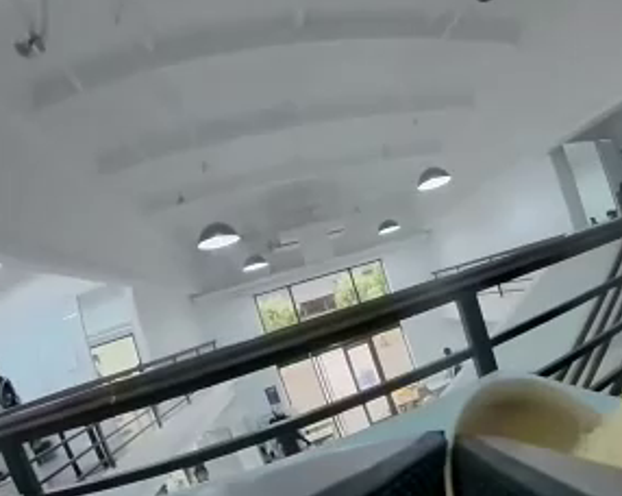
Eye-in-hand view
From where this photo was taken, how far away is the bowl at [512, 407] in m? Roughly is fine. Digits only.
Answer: 0.1
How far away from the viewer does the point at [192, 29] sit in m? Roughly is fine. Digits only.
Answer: 3.0
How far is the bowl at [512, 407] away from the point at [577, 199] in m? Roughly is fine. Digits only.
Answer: 5.0
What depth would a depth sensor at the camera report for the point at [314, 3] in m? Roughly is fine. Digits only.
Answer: 2.9
